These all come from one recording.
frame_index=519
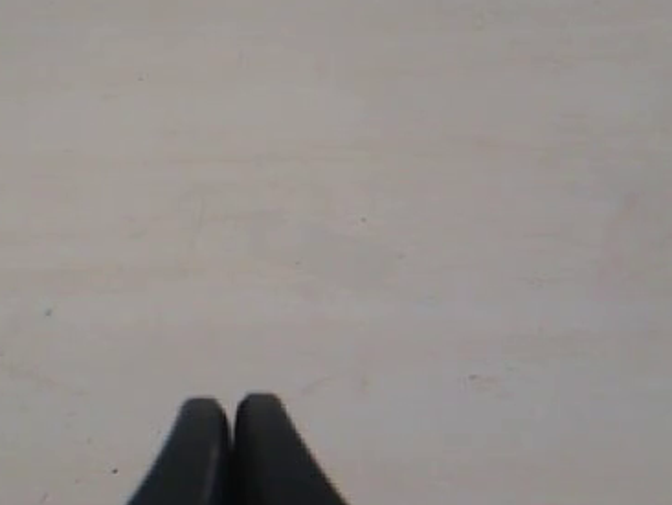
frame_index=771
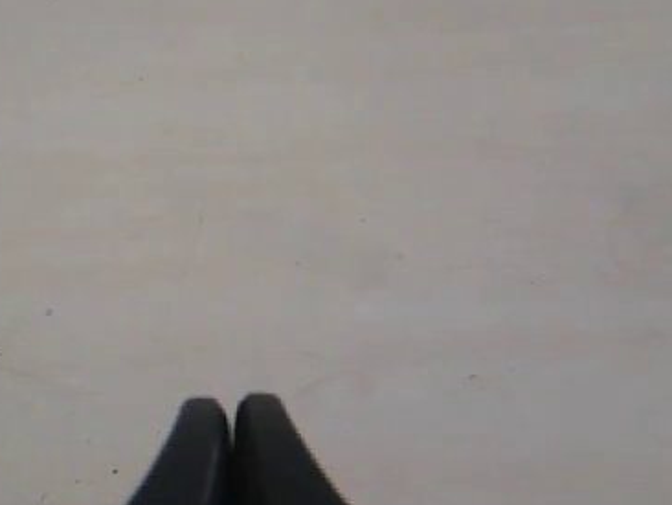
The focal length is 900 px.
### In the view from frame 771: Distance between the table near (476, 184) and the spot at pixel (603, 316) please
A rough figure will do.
Best guess: 99 mm.

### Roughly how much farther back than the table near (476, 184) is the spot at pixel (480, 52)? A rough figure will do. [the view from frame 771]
101 mm more distance.

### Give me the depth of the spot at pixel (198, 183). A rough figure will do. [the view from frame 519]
Roughly 455 mm from the viewpoint.

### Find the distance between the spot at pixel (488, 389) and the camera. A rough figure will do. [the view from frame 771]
Close to 345 mm.

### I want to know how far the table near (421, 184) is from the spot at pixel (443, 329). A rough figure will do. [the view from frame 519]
roughly 100 mm

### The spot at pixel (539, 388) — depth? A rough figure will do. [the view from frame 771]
It's roughly 345 mm from the lens.

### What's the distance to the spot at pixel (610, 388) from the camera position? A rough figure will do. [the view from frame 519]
The depth is 345 mm.

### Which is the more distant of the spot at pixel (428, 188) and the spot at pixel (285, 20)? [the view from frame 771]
The more distant is the spot at pixel (285, 20).

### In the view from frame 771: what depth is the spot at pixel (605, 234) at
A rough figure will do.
It's roughly 412 mm from the lens.

